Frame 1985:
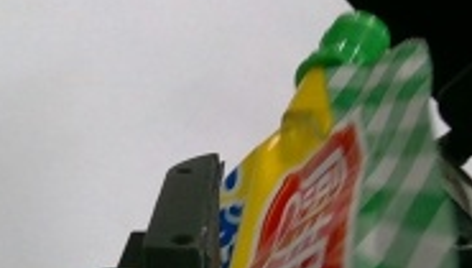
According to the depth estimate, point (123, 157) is 31.6 cm from the camera.
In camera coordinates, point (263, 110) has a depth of 41.7 cm.
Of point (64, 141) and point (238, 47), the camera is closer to point (64, 141).
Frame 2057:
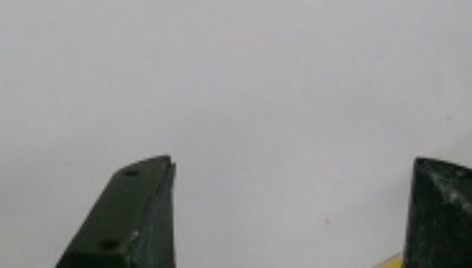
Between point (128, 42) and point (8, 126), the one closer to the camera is point (8, 126).
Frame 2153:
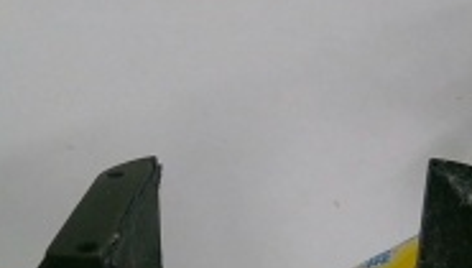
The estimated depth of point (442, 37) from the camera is 47.9 cm.
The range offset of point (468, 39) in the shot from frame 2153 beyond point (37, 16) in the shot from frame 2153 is 22.5 cm.
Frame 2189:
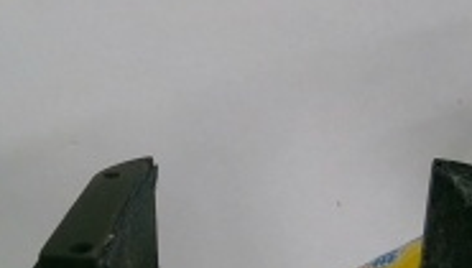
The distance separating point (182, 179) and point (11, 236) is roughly 8.3 cm.
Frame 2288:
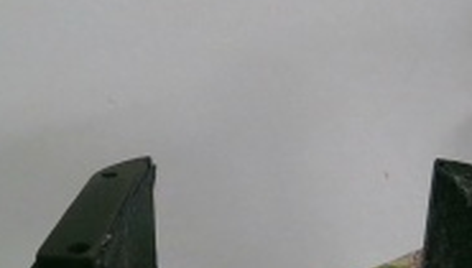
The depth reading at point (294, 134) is 26.9 cm.
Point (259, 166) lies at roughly 24.6 cm from the camera.
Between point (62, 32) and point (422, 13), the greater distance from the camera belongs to point (422, 13).
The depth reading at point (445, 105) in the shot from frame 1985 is 36.6 cm.
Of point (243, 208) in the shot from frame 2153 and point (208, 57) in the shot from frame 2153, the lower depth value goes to point (243, 208) in the shot from frame 2153.
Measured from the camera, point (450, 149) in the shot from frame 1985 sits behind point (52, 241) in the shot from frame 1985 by 11.4 cm.
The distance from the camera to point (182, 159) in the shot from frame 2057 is 28.5 cm.
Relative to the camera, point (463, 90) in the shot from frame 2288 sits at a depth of 37.1 cm.
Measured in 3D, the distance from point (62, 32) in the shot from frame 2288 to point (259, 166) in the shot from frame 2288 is 9.9 cm.
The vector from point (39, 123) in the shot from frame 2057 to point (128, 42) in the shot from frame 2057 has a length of 8.2 cm.
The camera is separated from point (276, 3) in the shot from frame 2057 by 41.3 cm.
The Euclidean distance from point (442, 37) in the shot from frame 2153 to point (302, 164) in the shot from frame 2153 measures 24.0 cm.
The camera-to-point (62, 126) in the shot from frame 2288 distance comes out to 20.6 cm.
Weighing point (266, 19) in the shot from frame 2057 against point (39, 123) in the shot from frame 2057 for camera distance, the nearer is point (39, 123) in the shot from frame 2057.
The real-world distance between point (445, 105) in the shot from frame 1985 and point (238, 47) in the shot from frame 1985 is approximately 16.4 cm.
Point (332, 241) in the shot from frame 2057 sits 30.6 cm from the camera.
